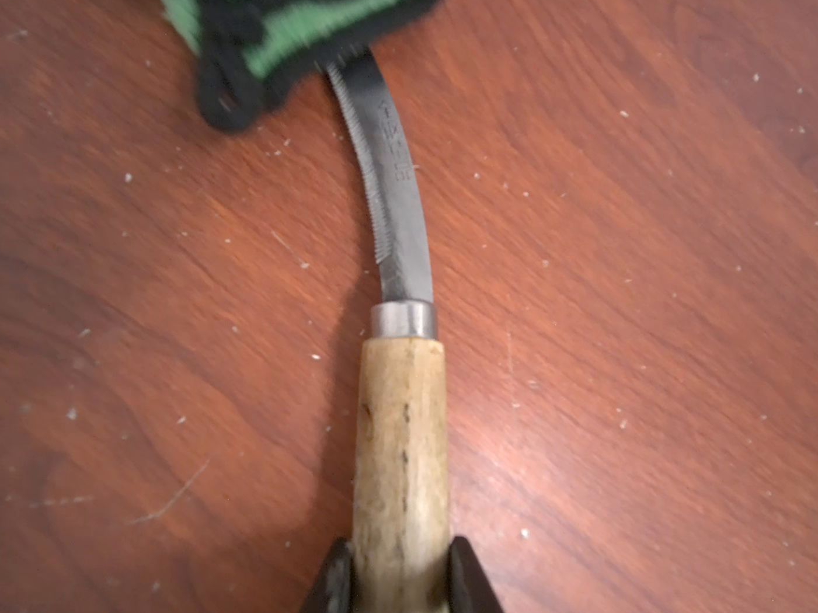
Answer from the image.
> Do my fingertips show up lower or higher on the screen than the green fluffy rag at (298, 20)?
lower
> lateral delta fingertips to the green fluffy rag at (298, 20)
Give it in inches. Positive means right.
-1.0
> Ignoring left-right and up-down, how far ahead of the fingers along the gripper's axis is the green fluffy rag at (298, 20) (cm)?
5.7
